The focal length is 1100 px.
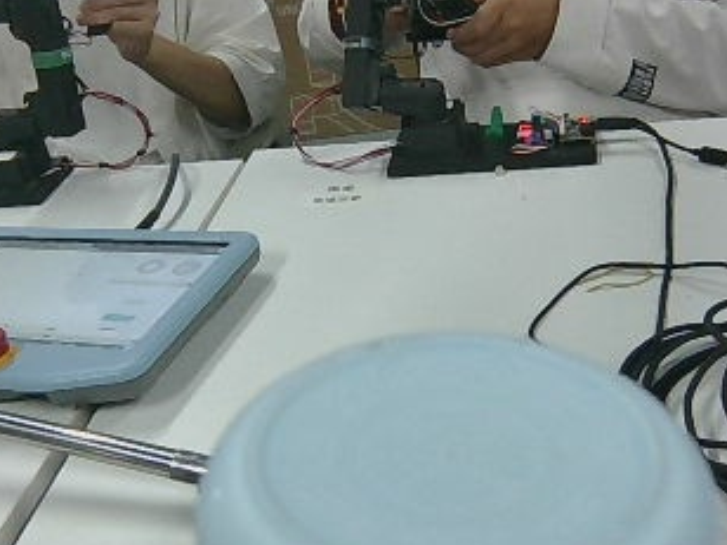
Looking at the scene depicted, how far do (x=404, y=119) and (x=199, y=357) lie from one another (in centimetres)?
34.6

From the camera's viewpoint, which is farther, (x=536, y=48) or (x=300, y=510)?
(x=536, y=48)

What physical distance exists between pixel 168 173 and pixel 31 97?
155 millimetres

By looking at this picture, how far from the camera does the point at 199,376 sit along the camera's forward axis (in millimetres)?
807

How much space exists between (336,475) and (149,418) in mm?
673

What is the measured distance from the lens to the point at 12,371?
2.585 feet

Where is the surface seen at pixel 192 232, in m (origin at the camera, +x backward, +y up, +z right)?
(-0.931, 0.034, -0.145)

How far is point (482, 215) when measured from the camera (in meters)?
0.955

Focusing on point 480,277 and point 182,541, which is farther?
point 480,277

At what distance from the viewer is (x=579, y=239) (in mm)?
894

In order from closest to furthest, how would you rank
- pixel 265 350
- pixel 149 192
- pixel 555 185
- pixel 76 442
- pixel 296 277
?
pixel 76 442 < pixel 265 350 < pixel 296 277 < pixel 555 185 < pixel 149 192

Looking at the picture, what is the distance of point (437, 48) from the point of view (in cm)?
122.7

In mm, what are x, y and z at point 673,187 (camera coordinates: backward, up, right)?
(-942, 73, 266)

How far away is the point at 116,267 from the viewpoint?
0.910 meters

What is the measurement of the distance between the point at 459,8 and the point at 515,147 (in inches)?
7.53

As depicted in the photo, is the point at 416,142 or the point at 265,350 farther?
the point at 416,142

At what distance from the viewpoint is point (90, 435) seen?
2.292 feet

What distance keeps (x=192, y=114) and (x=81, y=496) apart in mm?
773

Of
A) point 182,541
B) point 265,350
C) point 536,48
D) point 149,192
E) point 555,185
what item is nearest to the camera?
point 182,541

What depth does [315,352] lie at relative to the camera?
81.0 cm

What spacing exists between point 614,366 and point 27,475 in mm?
401

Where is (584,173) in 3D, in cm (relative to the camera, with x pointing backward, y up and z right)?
(-99.2, 9.0, 19.9)

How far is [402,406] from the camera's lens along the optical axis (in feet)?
0.413
